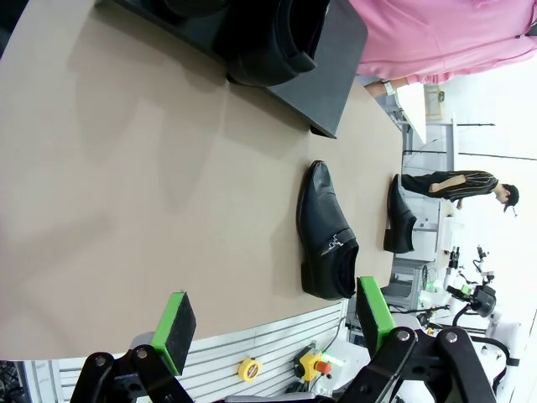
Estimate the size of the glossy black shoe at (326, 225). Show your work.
True size ~ 26.7 cm
Edges: (321, 161), (333, 299)
Size in the image = sqrt((333 - 321)**2 + (299 - 161)**2) = 139 px
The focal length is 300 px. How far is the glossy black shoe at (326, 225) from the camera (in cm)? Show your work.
Depth = focal length * true size / size in the image = 300 * 26.7 / 139 = 57.6 cm
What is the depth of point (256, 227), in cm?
48.8
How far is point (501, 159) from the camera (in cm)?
291.3
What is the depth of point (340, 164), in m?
0.699
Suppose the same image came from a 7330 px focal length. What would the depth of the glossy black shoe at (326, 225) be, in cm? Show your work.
Depth = focal length * true size / size in the image = 7330 * 26.7 / 139 = 1408.0 cm
